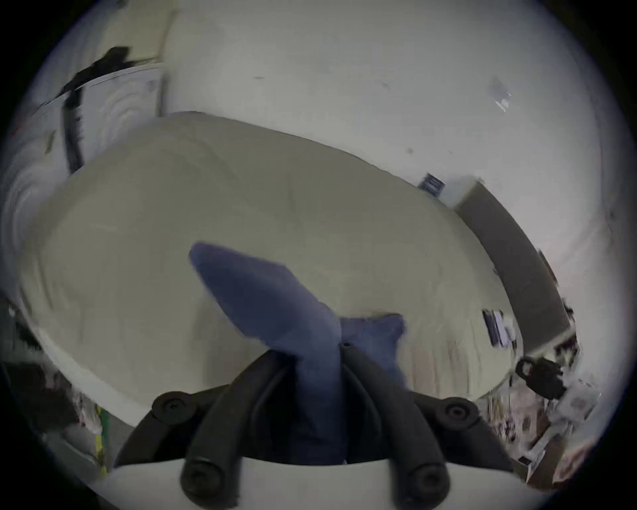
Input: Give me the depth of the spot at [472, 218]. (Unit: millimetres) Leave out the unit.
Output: 982
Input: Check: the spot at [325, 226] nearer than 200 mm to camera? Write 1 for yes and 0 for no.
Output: 0
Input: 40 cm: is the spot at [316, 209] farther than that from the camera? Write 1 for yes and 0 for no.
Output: 1
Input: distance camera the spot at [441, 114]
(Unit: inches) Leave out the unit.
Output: 29.4
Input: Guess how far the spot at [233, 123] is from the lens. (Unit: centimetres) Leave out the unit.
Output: 76.1
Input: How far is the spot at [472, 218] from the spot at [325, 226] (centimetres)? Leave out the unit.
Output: 115.9
